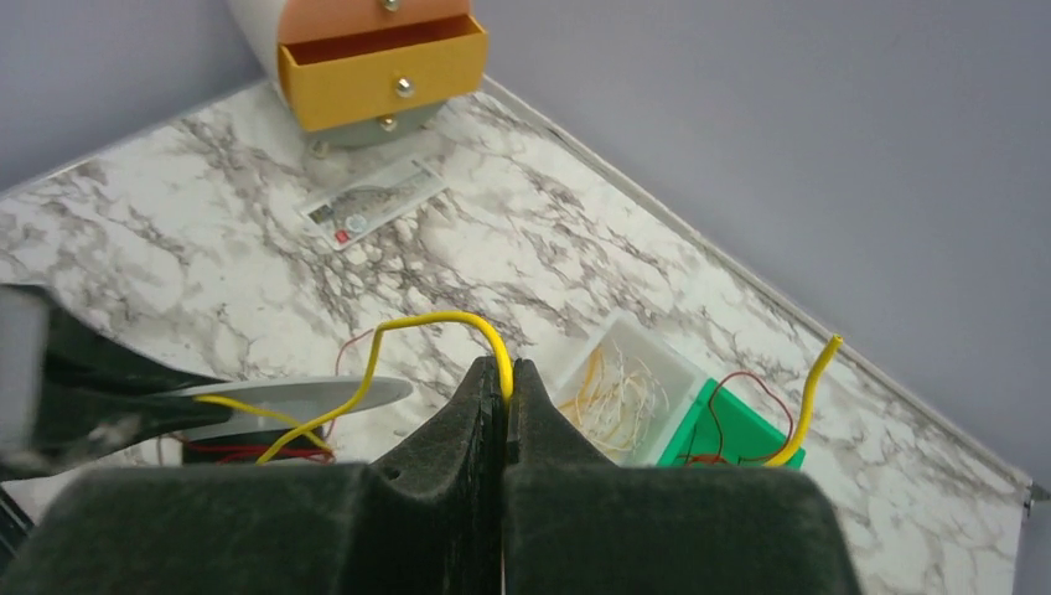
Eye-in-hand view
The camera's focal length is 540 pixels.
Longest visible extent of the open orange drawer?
about 225 mm

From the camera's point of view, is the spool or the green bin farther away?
the green bin

